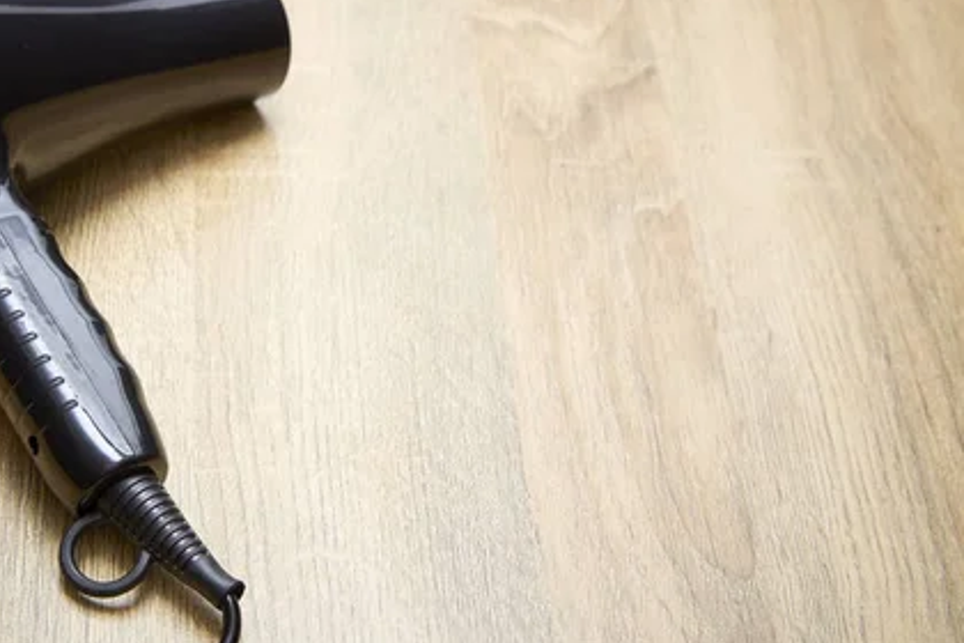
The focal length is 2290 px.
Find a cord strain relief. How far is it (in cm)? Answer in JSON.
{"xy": [166, 533], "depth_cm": 72.7}
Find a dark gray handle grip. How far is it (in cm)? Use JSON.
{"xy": [33, 331], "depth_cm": 74.5}
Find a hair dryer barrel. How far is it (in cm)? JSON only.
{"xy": [102, 53], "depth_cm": 80.5}
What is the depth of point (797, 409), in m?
0.807
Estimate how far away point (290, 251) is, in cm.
83.0
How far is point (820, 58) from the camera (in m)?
0.905
